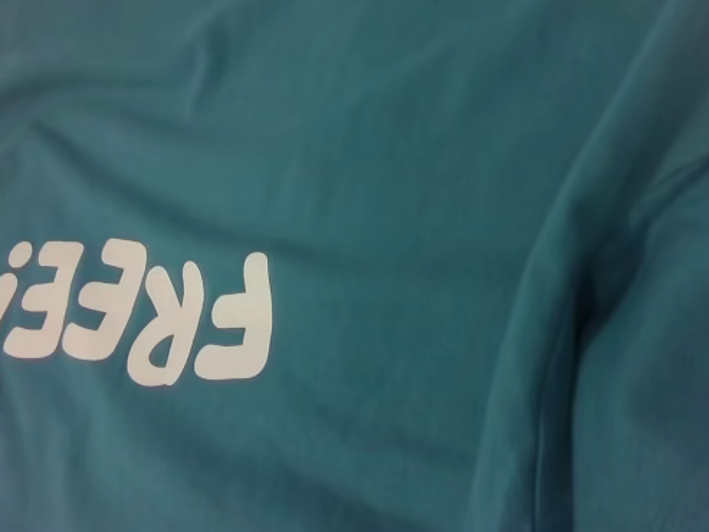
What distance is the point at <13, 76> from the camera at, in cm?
roughly 46.0 cm
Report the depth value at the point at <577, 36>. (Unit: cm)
roughly 28.9 cm
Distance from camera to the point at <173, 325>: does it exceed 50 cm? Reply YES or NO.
NO
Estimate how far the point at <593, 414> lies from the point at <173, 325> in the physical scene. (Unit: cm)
roughly 17.8 cm
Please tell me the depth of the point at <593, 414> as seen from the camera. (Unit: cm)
roughly 22.9 cm
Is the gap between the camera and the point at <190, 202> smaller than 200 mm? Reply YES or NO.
NO
